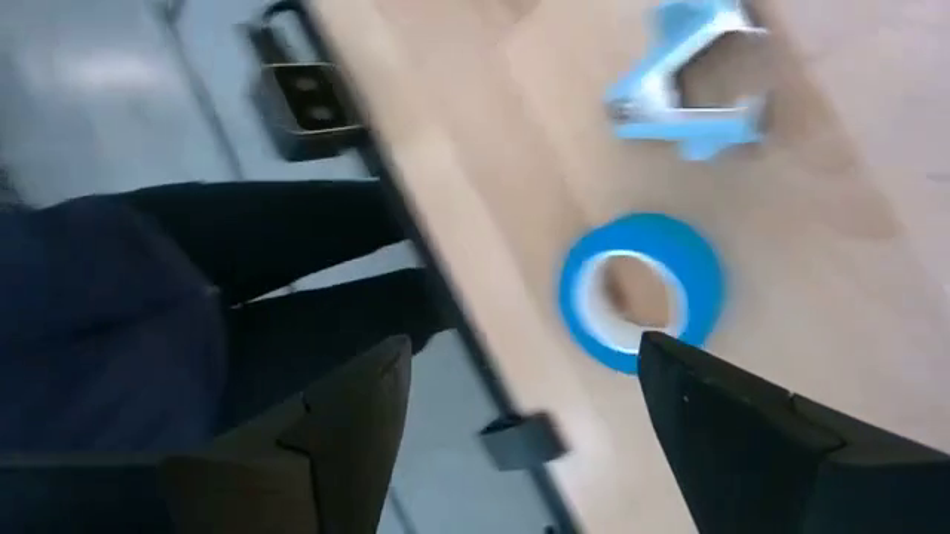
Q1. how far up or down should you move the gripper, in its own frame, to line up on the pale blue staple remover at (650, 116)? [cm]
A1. Shift 4.7 cm up.

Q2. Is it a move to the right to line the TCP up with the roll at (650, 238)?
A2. Yep.

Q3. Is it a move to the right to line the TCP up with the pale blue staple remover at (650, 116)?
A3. Yep.

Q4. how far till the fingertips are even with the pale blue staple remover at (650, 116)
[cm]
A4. Roughly 8.1 cm.

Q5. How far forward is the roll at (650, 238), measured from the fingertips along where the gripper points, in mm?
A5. 66 mm more.

